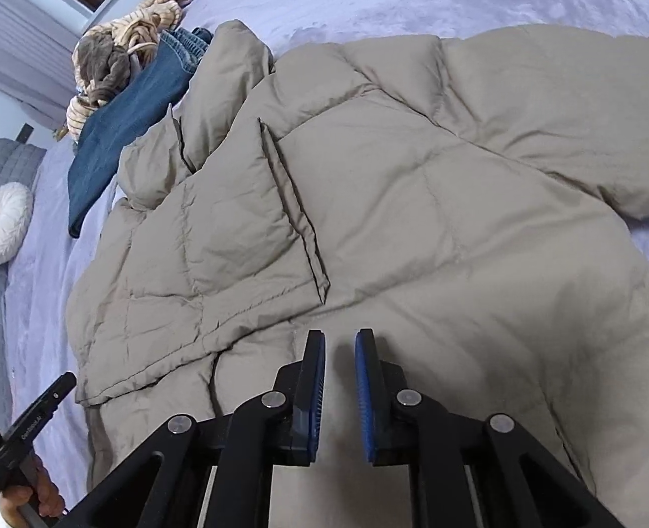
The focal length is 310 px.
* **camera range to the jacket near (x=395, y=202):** 154 millimeters
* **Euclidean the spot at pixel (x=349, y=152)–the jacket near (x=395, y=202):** 44 millimeters
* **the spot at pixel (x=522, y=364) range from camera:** 103 millimeters
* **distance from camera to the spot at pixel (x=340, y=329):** 151 millimeters
